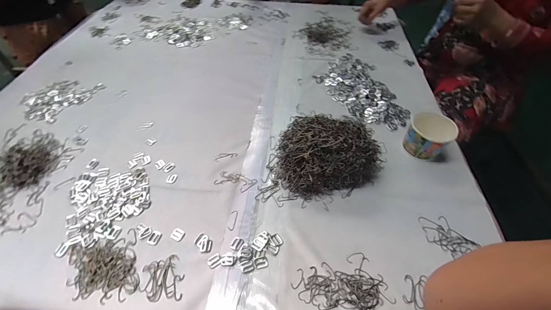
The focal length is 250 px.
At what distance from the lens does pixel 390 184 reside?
1.708 feet

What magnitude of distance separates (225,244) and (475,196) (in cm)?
49.9

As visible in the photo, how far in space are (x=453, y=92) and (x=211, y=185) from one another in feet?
2.71

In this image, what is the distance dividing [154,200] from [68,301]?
0.630 feet

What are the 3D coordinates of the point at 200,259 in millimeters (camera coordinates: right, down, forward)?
(-128, 179, 433)

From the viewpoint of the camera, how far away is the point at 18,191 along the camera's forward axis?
1.667ft

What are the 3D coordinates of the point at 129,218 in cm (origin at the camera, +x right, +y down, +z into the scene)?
(-27.7, 12.1, 47.7)

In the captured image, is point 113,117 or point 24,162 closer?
point 24,162

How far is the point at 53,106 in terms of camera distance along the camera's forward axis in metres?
0.66

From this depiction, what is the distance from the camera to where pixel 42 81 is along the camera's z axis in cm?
72.2

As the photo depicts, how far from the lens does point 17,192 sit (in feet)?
1.66

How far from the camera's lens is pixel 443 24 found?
84.6 centimetres

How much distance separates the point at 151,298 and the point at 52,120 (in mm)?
541

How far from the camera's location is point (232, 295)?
40.1 cm

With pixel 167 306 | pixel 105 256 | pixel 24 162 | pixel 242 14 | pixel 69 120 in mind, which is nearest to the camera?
pixel 167 306

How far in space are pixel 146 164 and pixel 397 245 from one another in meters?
0.53

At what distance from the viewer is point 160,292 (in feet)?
1.31

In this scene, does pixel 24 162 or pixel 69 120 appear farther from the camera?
pixel 69 120

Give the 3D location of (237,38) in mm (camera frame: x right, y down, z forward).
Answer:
(-133, -410, 890)

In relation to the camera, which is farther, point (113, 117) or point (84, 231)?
point (113, 117)

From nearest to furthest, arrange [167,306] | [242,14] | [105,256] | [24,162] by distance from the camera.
[167,306] → [105,256] → [24,162] → [242,14]

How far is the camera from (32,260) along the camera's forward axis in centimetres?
43.0

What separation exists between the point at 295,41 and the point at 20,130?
2.685 ft
